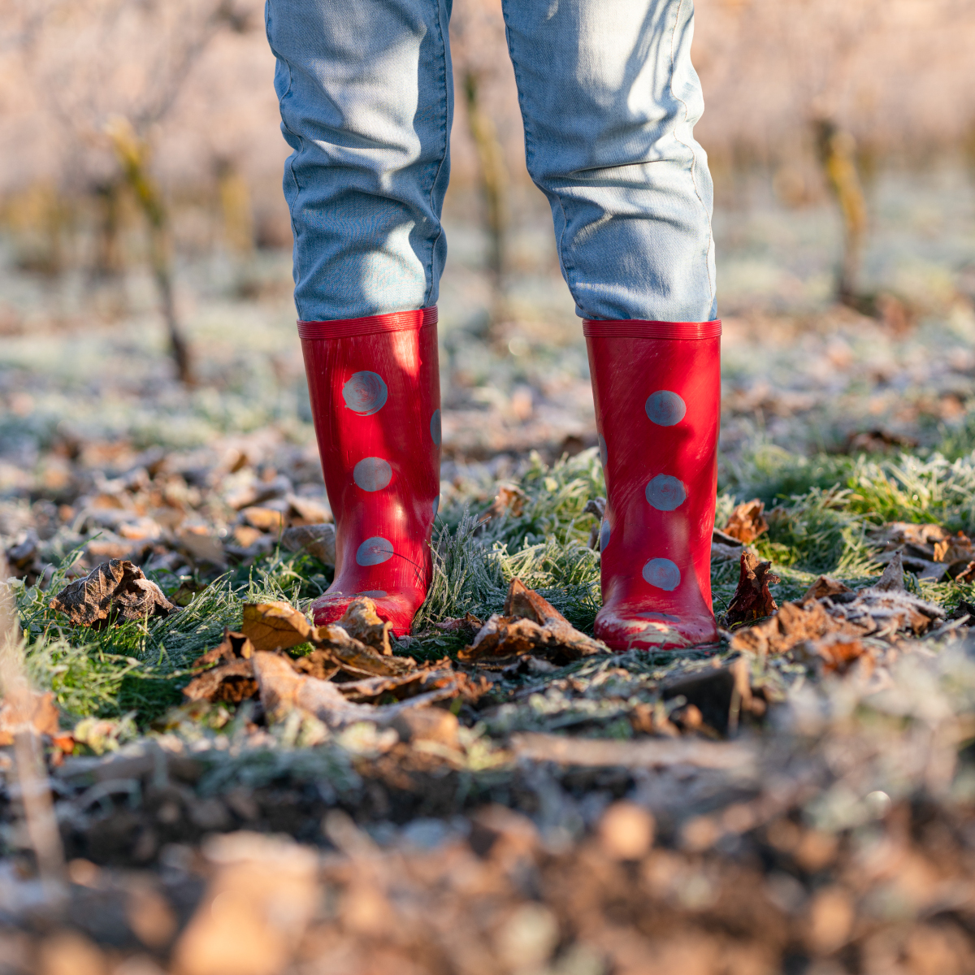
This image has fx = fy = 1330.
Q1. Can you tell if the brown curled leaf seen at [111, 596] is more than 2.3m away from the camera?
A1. Nope

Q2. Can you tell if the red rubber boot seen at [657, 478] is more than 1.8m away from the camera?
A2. Nope

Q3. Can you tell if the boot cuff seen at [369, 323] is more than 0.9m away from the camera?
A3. Yep

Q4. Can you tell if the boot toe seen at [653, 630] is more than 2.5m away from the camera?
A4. Nope

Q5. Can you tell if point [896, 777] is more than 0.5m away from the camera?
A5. Yep

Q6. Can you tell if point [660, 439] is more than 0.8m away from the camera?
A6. Yep

